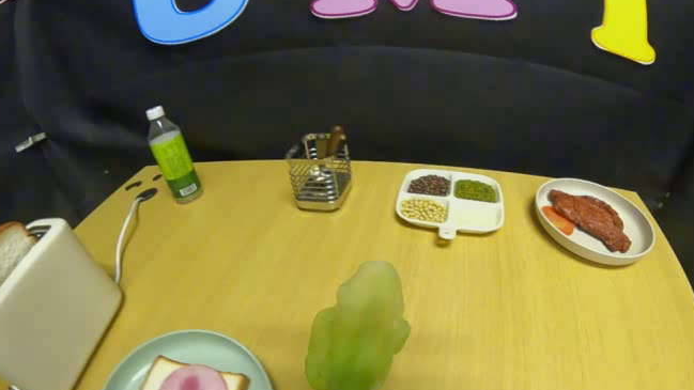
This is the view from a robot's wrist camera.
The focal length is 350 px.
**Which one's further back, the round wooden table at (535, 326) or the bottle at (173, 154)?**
bottle

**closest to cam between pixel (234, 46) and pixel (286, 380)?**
pixel (286, 380)

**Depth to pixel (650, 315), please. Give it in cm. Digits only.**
29.1

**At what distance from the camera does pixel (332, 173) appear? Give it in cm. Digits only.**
53.0

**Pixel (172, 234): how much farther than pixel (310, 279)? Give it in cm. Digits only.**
13.5

